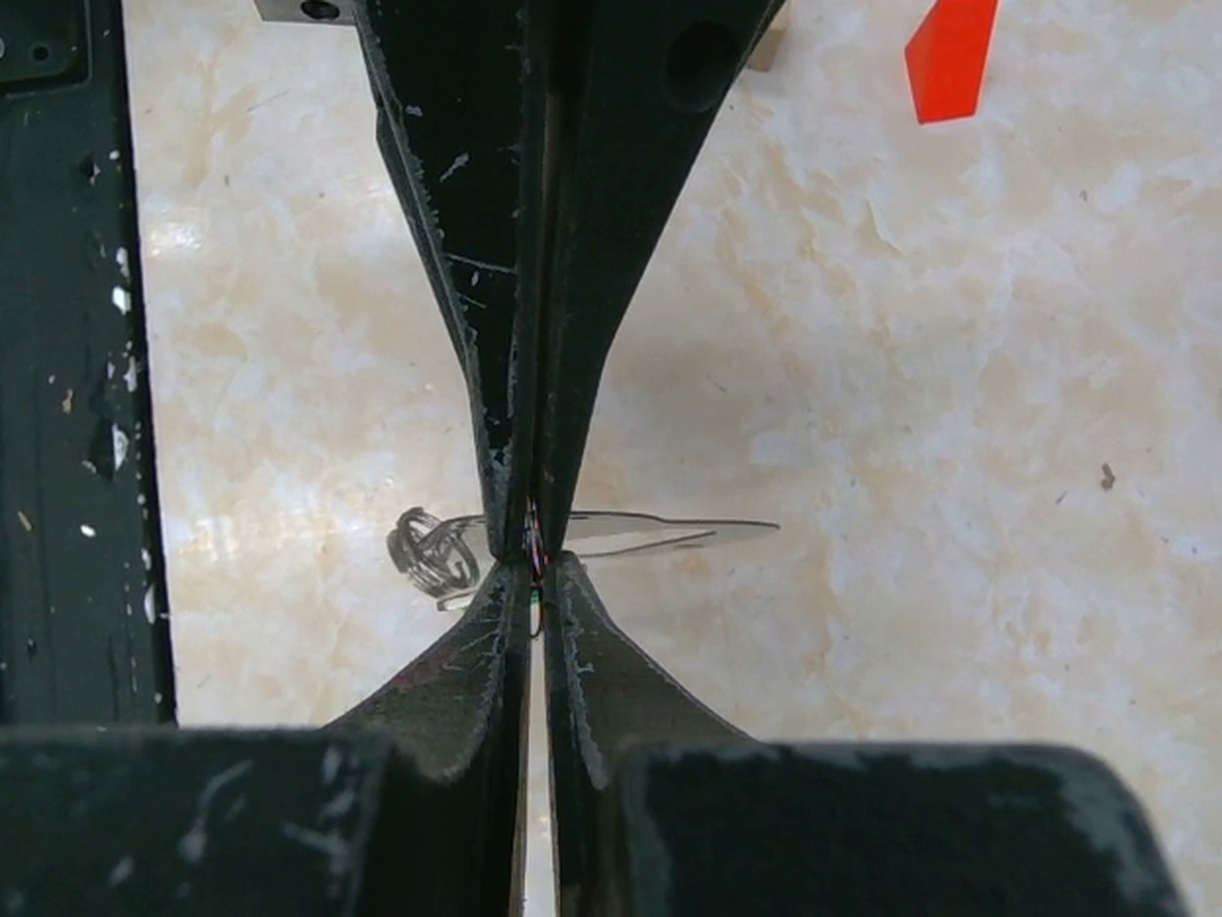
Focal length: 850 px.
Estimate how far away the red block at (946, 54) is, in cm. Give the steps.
True span ≈ 3.1 cm
Endpoints: (908, 46), (985, 62)
Span in pixels = √((985 - 908)² + (62 - 46)²) = 79 px
Distance = focal length · true span / span in pixels = 850 · 3.1 / 79 = 33.4 cm
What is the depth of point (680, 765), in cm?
3.3
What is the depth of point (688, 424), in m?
0.34
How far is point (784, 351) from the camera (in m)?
0.35
